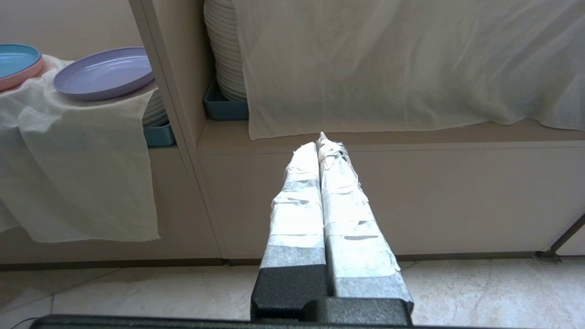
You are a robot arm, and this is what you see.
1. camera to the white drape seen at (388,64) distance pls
19.6 inches.
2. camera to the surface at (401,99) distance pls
20.6 inches.
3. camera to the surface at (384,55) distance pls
19.3 inches.
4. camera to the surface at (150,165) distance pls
20.6 inches.
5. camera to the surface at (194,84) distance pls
20.0 inches.
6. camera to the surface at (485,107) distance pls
20.8 inches.
